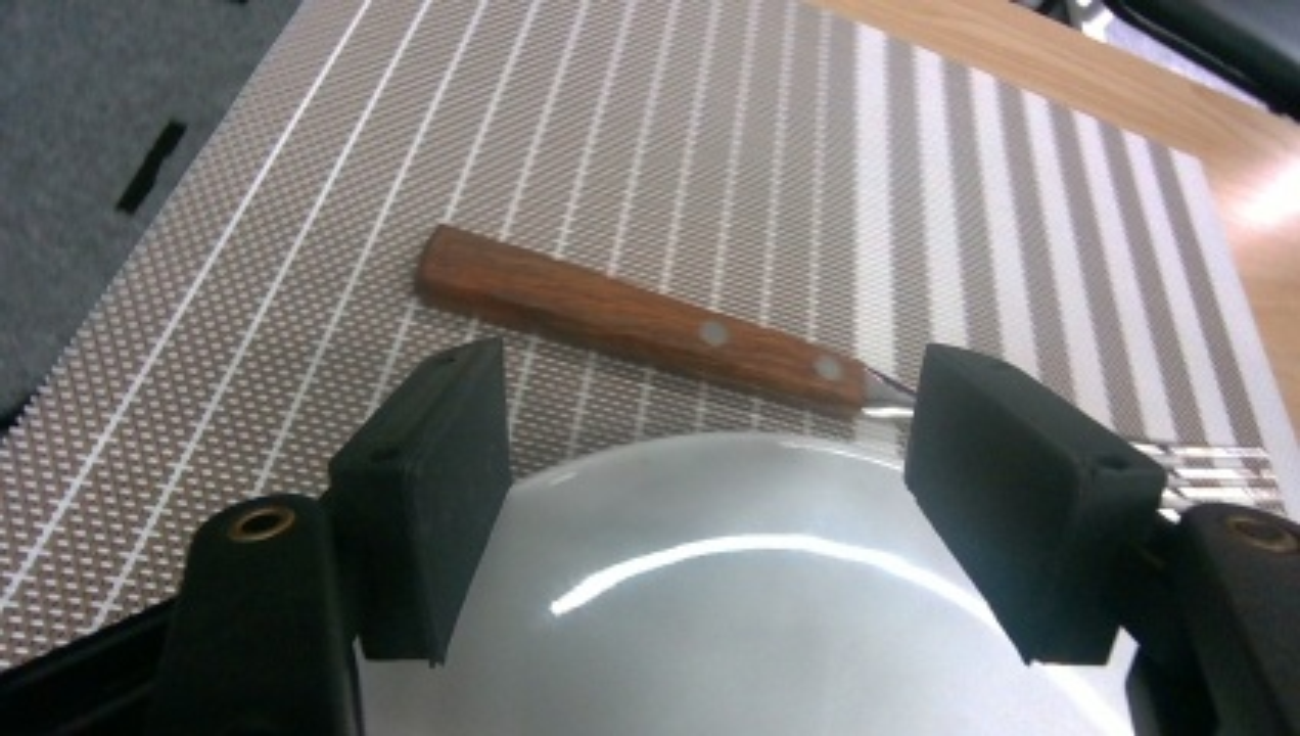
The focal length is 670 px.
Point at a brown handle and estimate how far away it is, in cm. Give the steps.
Pixel: (489, 280)
Opposite edges: (425, 261), (866, 390)
Span in pixels = sqrt((866 - 425)**2 + (390 - 261)**2) = 459 px
Actual span ~ 9.9 cm
Depth = focal length * actual span / span in pixels = 670 * 9.9 / 459 = 14.5 cm
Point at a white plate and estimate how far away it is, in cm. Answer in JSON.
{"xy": [725, 590], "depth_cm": 10.8}
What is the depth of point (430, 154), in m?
0.16
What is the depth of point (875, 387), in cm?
15.7
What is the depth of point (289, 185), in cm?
14.2
